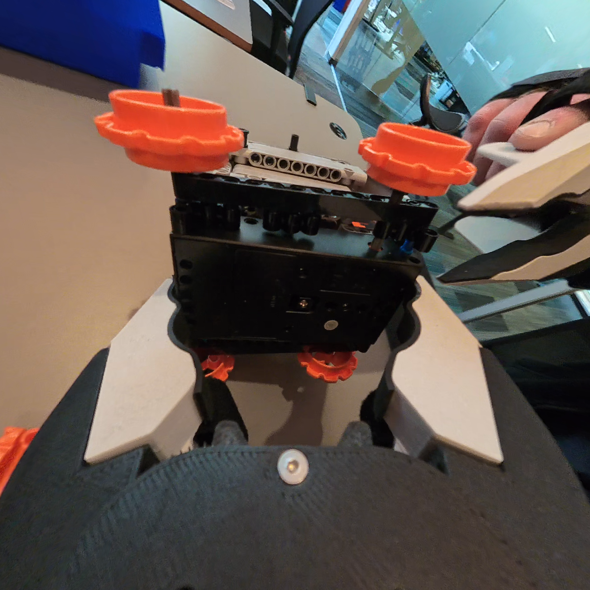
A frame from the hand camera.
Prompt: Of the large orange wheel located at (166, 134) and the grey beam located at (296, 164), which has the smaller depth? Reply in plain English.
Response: Depth-wise, of the large orange wheel located at (166, 134) and the grey beam located at (296, 164), the nearer is the large orange wheel.

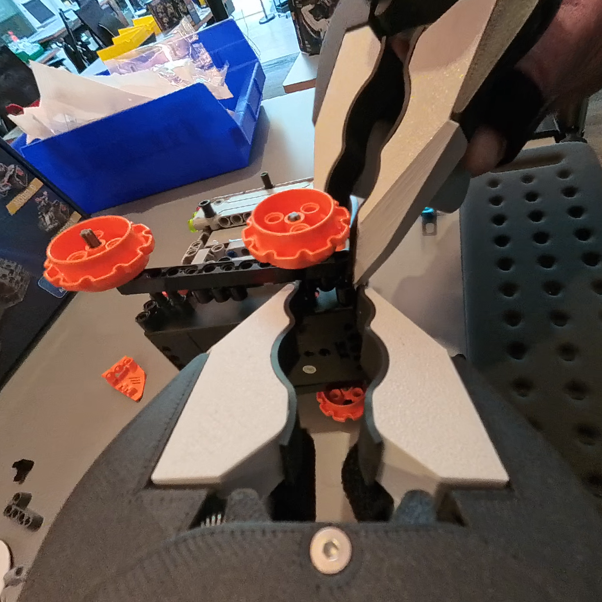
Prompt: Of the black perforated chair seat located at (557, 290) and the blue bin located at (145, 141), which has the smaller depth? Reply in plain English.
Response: Depth-wise, of the black perforated chair seat located at (557, 290) and the blue bin located at (145, 141), the nearer is the black perforated chair seat.

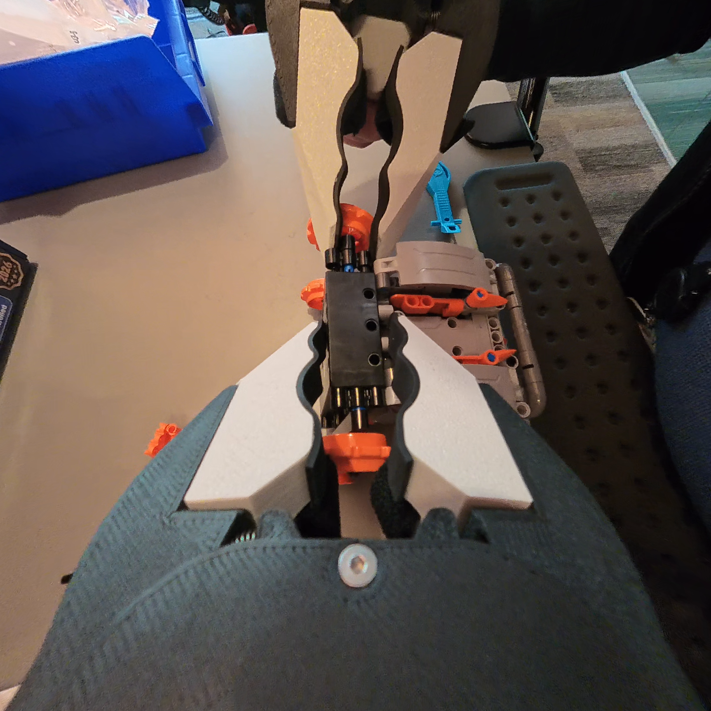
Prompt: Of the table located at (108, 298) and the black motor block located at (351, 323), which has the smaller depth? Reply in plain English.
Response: Depth-wise, of the table located at (108, 298) and the black motor block located at (351, 323), the nearer is the black motor block.

